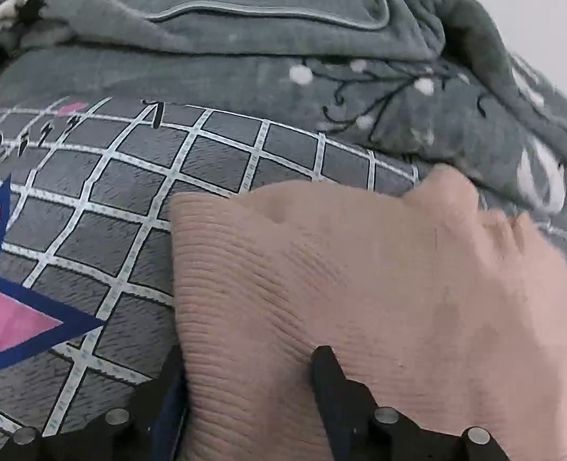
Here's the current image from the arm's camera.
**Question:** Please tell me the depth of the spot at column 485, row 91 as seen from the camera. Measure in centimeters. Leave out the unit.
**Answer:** 25.5

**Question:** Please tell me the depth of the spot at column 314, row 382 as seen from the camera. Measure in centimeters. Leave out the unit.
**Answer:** 9.3

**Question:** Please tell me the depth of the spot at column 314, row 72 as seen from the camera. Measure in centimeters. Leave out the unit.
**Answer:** 25.5

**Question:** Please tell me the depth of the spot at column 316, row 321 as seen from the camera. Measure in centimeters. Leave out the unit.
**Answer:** 11.7

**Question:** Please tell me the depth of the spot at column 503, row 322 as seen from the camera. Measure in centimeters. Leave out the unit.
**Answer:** 14.8

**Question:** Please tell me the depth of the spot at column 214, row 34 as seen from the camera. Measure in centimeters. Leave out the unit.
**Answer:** 23.5

